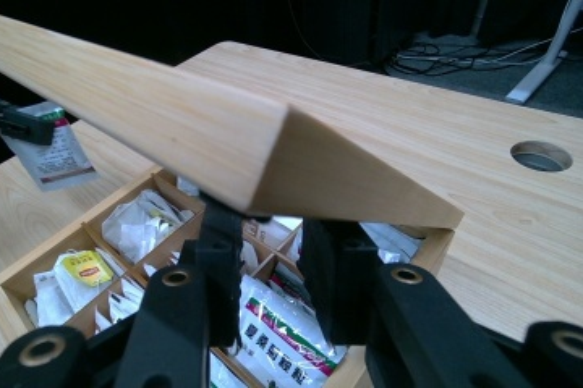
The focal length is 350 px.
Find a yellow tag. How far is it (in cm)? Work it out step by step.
Location: (85, 264)
Edge pixels: (76, 277), (100, 258)
Span in pixels = sqrt((100 - 76)^2 + (277 - 258)^2) = 31 px
Real span: about 2.2 cm
Distance = focal length * real span / span in pixels = 350 * 2.2 / 31 = 24.8 cm
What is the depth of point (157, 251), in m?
0.24
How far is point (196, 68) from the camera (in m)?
0.61
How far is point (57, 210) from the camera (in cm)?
40.1
